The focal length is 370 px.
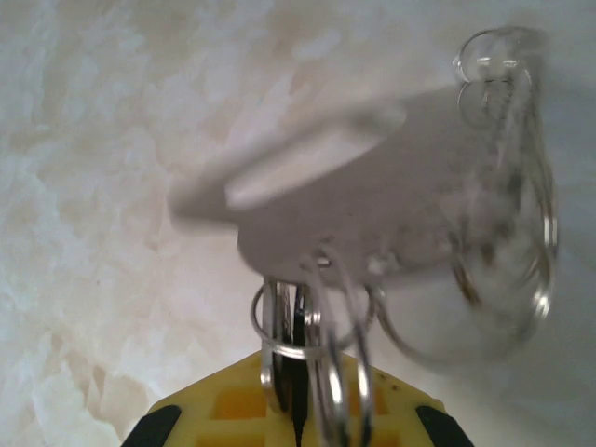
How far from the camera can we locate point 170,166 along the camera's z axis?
0.202 metres

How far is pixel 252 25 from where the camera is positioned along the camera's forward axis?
0.688 ft

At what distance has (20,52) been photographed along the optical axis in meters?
0.285

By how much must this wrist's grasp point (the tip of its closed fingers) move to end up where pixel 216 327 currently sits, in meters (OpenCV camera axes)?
(-0.038, 0.011, 0.075)

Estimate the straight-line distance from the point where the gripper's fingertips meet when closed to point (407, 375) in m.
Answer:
0.063

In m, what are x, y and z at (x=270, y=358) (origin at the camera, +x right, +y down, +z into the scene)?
(-0.006, 0.027, 0.074)

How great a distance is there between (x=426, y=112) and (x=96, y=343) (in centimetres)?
19.7

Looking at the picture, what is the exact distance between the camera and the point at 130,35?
245 millimetres

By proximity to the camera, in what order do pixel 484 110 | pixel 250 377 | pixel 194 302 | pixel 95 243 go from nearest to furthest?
1. pixel 250 377
2. pixel 484 110
3. pixel 194 302
4. pixel 95 243

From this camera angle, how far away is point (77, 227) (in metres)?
0.214

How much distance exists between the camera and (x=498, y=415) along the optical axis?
125 millimetres

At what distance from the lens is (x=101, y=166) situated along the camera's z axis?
0.724 ft

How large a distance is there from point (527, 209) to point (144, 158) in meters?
0.193

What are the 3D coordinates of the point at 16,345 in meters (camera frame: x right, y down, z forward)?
(-0.160, 0.067, 0.206)

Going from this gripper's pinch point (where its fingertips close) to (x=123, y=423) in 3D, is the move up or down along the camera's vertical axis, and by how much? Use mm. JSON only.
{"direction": "down", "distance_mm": 57}

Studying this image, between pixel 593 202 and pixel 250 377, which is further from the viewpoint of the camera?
pixel 593 202

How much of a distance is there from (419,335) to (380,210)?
52 millimetres

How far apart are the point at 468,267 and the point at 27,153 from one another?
0.923 feet

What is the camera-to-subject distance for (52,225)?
22.2 cm

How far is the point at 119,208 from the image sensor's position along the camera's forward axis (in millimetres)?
207

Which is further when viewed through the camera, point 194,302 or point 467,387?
point 194,302

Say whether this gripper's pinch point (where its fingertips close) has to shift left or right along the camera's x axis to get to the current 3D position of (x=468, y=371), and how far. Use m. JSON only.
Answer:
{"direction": "right", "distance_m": 0.061}

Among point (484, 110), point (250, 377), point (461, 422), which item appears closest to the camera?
point (250, 377)

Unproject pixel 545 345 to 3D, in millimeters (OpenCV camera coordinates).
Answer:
(86, 41, 125)

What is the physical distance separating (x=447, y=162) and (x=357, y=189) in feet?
0.127

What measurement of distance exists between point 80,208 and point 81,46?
128 millimetres
